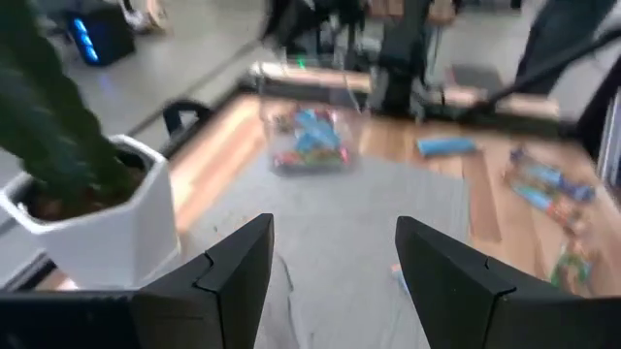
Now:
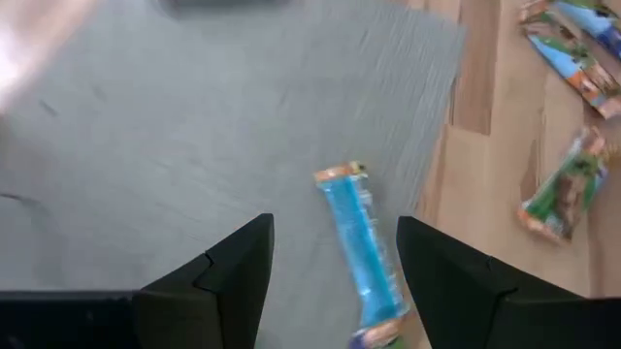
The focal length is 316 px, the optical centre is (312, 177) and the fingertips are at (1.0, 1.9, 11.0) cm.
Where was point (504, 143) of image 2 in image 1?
[513, 248]
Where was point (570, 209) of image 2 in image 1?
[572, 288]
